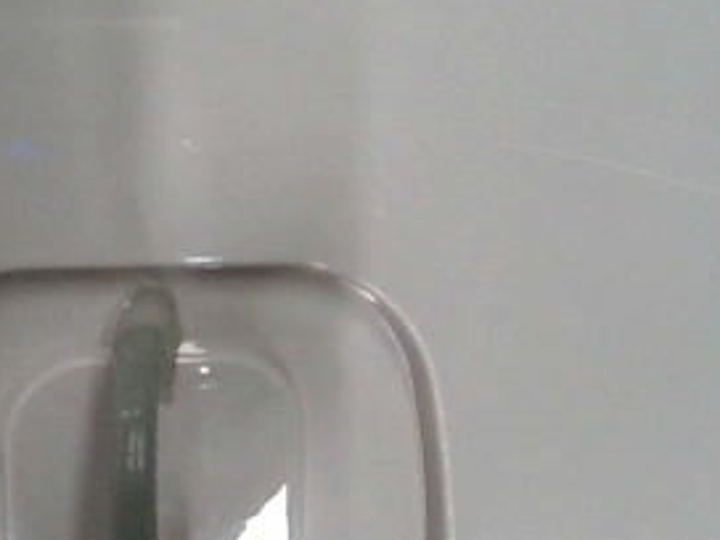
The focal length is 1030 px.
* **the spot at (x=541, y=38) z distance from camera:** 17.5 cm
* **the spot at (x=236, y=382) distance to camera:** 16.3 cm
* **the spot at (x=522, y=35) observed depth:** 17.4 cm
